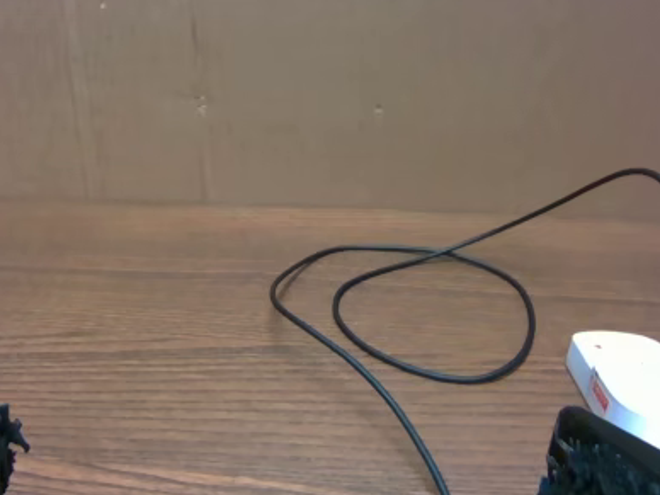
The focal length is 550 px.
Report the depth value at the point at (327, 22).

55.2 cm.

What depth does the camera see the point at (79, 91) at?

59.2 cm.

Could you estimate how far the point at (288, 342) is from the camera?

41.3 cm.

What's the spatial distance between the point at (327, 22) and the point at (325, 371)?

35.4 cm.

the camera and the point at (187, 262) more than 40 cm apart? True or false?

True.

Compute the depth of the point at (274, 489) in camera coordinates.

30.0 cm.

